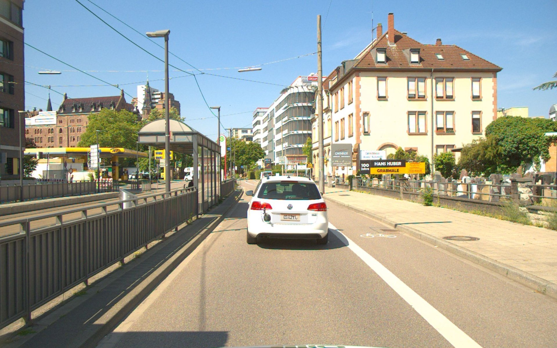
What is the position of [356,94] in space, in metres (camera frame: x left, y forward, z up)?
(-7.54, 47.82, 7.42)

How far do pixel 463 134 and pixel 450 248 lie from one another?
42.6m

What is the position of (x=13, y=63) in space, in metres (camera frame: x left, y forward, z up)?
(24.33, 42.31, 9.26)

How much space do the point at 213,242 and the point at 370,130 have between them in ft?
128

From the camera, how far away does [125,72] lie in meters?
34.2

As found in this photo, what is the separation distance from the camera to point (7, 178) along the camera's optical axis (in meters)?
41.3

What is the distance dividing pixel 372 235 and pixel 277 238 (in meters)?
3.65

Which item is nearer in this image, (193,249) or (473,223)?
(193,249)

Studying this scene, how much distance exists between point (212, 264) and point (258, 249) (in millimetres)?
1684

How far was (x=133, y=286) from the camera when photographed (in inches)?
230

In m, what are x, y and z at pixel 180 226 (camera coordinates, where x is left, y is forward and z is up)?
(2.67, 12.17, -1.37)

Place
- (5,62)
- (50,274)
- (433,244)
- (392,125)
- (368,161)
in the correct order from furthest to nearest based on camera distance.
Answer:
(392,125) → (5,62) → (368,161) → (433,244) → (50,274)

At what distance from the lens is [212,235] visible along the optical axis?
11.6m

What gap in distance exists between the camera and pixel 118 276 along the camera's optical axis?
249 inches

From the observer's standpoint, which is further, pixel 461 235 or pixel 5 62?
pixel 5 62

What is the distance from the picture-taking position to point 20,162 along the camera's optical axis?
1721 inches

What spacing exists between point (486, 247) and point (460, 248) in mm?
481

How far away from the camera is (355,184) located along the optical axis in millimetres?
35109

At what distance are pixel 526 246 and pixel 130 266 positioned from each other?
24.2 feet

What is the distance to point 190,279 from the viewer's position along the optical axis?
6.67 meters

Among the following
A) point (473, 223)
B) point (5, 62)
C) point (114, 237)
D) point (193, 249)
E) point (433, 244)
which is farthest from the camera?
point (5, 62)

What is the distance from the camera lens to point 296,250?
945 cm

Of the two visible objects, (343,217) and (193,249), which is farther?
(343,217)
